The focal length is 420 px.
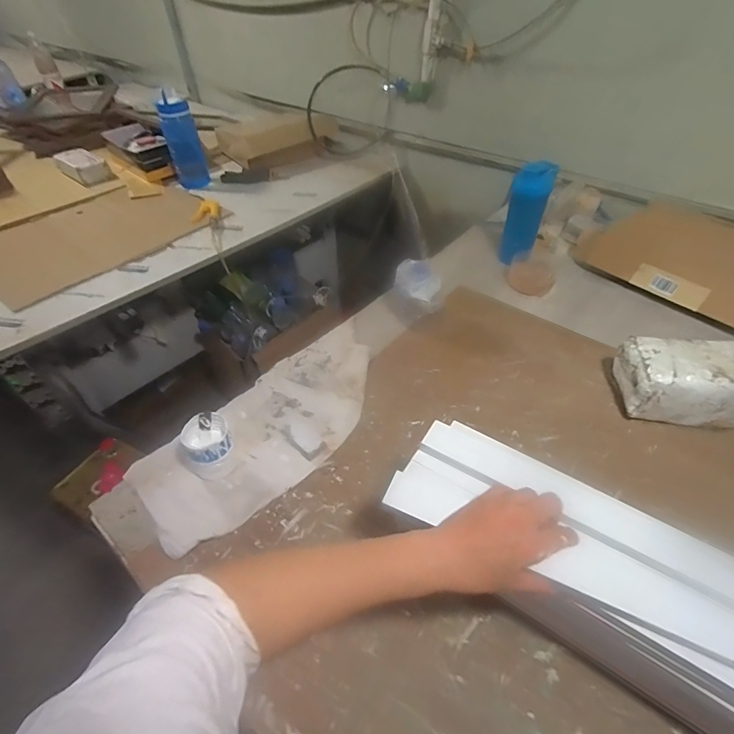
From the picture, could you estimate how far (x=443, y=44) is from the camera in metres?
1.23

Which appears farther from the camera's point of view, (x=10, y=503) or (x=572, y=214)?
(x=10, y=503)

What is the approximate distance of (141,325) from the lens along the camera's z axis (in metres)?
1.44

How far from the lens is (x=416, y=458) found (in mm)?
494

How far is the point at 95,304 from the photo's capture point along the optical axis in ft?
3.32

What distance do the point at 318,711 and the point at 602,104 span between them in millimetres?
1479

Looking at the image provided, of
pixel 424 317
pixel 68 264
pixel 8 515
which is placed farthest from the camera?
pixel 8 515

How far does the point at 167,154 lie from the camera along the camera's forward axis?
1481 mm

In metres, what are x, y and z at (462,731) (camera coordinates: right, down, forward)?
(0.098, 0.372, 0.429)

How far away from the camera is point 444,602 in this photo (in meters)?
0.51

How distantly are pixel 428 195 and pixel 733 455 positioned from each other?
1.27 m

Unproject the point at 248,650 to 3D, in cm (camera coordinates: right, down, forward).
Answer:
(-8.4, 20.2, 29.9)

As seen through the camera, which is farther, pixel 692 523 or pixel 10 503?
pixel 10 503

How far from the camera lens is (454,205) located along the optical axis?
159.5 centimetres

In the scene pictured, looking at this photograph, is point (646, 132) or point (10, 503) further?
point (10, 503)

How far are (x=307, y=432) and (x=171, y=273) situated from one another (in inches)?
29.47

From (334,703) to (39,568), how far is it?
1.59 metres

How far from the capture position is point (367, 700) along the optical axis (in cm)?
44.5

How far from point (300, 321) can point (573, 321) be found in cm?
95.2

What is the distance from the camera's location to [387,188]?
1.76 meters

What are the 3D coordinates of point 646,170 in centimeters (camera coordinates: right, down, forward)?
(77.9, -54.6, 117.0)

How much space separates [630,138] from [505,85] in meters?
0.39

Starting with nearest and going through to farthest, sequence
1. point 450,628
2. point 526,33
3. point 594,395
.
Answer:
point 450,628
point 594,395
point 526,33
